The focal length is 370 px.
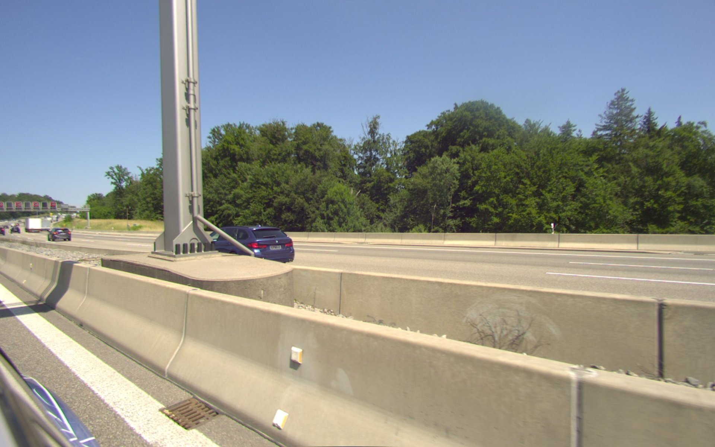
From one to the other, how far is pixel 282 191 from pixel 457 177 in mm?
30109

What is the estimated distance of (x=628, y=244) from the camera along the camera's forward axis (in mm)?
18669

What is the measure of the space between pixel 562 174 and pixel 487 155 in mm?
10057

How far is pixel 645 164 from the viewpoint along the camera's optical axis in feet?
142

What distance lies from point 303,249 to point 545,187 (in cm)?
5228

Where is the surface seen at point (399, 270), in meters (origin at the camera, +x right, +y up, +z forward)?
(1.54, -1.52, 11.97)

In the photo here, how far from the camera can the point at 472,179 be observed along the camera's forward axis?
207 ft

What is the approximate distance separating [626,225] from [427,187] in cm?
2591

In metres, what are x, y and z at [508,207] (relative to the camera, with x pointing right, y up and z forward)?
(22.47, 2.03, 53.28)

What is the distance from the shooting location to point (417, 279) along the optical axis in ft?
31.9

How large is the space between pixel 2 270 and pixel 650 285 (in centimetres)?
1861

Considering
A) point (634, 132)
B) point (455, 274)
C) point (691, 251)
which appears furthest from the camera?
point (634, 132)

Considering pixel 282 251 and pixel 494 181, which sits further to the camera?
pixel 494 181

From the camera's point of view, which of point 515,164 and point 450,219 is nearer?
point 515,164

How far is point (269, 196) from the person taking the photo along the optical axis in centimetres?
6643

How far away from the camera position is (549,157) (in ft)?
159

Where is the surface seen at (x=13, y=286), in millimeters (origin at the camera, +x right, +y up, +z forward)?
(-9066, -1668, 9971)

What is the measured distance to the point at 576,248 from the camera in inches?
775

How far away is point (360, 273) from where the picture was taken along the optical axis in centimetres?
1127

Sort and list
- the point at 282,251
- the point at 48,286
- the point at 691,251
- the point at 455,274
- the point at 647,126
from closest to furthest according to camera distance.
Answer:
the point at 48,286
the point at 282,251
the point at 455,274
the point at 691,251
the point at 647,126

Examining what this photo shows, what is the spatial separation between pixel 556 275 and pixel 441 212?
5081cm

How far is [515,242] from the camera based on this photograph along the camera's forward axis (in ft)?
73.0

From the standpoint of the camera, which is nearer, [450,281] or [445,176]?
[450,281]
